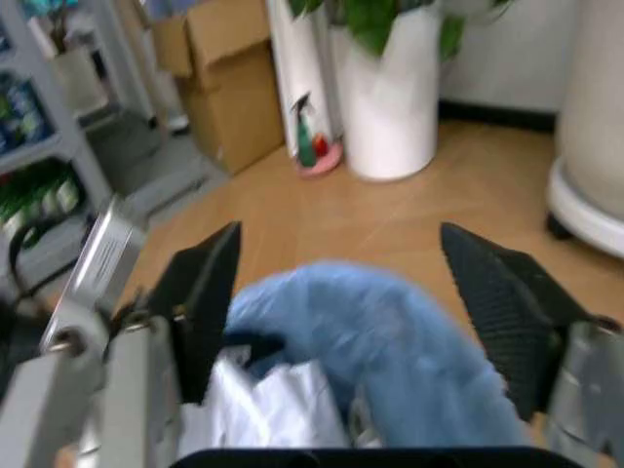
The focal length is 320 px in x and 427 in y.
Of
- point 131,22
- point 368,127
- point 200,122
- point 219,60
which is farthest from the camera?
point 131,22

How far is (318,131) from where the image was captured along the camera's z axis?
1.38 meters

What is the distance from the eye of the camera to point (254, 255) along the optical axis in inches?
41.25

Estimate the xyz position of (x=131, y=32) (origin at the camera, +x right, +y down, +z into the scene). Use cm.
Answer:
(-129.3, -109.8, 226.7)

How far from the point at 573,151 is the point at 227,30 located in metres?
1.19

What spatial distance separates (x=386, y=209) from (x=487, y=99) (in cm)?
62.4

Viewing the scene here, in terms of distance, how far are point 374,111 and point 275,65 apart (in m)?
0.62

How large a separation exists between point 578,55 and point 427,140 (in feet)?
1.62

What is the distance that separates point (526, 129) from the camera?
118.5 cm

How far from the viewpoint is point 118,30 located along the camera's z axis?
7.998 feet

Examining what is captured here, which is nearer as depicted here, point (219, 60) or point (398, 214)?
point (398, 214)

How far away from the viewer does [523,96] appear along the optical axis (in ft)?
3.87

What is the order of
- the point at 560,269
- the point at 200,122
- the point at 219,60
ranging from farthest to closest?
the point at 200,122 > the point at 219,60 > the point at 560,269

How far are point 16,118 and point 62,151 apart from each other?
0.16m

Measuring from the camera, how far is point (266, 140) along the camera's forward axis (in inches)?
61.50

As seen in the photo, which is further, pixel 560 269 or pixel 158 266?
pixel 158 266

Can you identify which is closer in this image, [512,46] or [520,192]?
[520,192]

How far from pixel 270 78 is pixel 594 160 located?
1.22 meters

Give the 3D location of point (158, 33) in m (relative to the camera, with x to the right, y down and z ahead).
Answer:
(-0.719, -0.717, 1.489)

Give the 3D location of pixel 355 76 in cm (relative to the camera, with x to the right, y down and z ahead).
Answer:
(15.1, -40.1, 106.3)

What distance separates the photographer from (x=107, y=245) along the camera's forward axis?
0.576 ft

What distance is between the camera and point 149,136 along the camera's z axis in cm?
239.4

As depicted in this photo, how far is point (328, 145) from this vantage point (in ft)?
4.56
